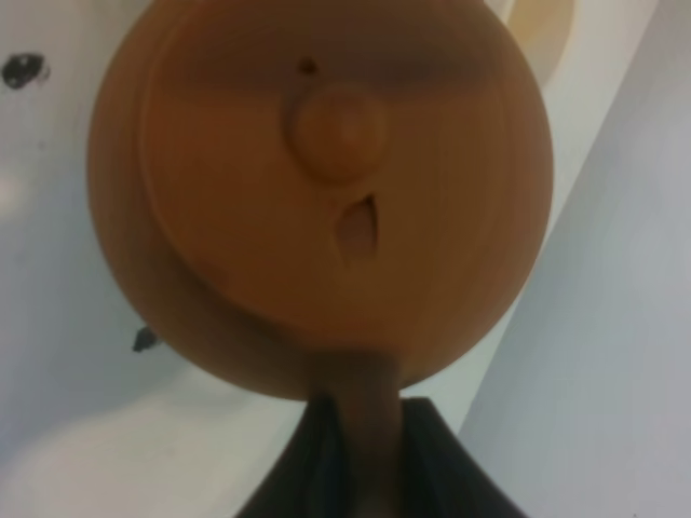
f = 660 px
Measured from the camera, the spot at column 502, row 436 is 48 cm away.
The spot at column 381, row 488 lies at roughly 10 cm from the camera.
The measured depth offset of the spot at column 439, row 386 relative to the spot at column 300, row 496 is 31 cm.
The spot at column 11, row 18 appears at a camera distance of 14 cm.
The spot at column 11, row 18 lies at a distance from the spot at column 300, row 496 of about 12 cm.
